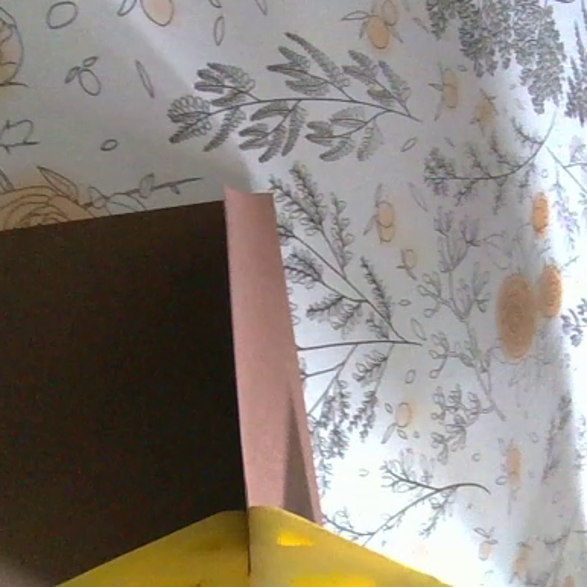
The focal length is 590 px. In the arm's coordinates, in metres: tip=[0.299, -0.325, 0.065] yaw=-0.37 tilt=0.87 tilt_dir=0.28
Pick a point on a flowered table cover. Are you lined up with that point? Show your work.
Flowered table cover: at (463, 125)
Spot straight below the gripper: (104, 490)
Offset right in the picture ≈ 0.158 m
Offset up in the picture ≈ 0.116 m
Picture right, in the arm's axes = (cos(yaw), sin(yaw)) = (cos(-0.37), sin(-0.37)) = (0.932, -0.362)
Picture up, in the arm's axes = (-sin(yaw), cos(yaw)) = (0.362, 0.932)
Move = offset right × picture right + offset up × picture up = 0.158 × (0.932, -0.362) + 0.116 × (0.362, 0.932) = (0.189, 0.051) m
Target = tip + move = (0.299, -0.325) + (0.189, 0.051) = (0.488, -0.274) m
Length of the move = √(0.189² + 0.051²) = 0.196 m
Lined up (within 0.02 m)? 0.196 ≥ 0.02, so no
